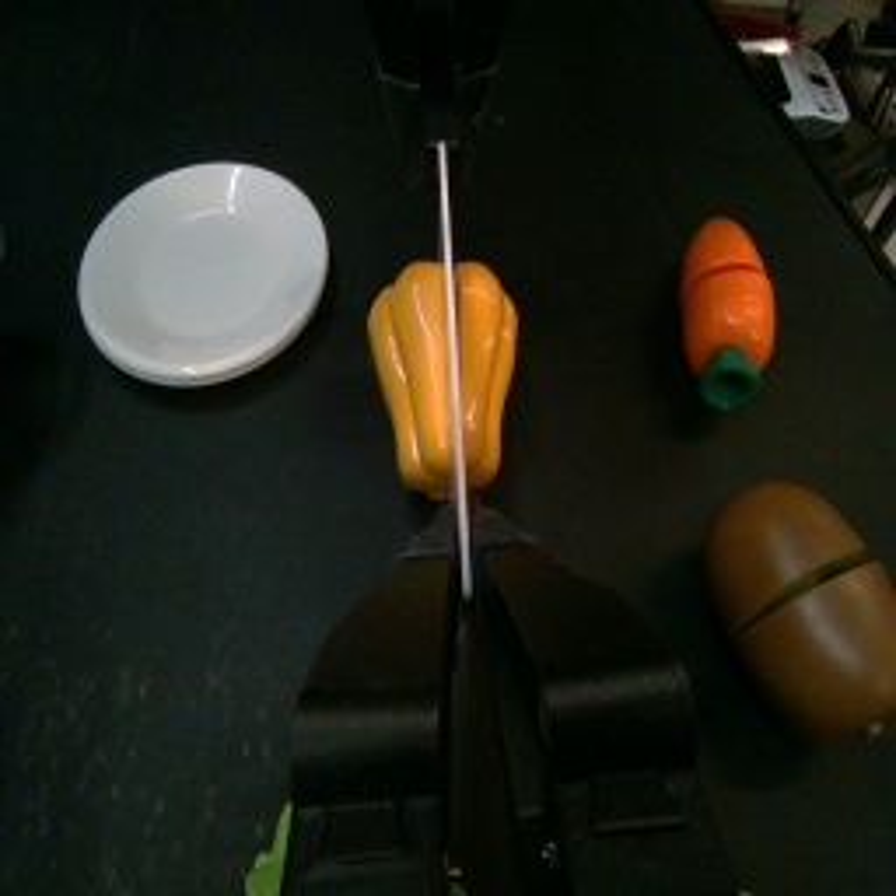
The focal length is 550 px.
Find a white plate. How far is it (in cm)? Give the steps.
Pixel: (201, 274)
Opposite edges: (82, 274), (323, 274)
Apparent size = 323 - 82 = 241 px
Real size ~ 10.2 cm
Distance = focal length * real size / apparent size = 550 * 10.2 / 241 = 23.3 cm
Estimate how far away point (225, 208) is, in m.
0.270
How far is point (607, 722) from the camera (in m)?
0.071
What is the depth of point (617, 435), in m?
0.241
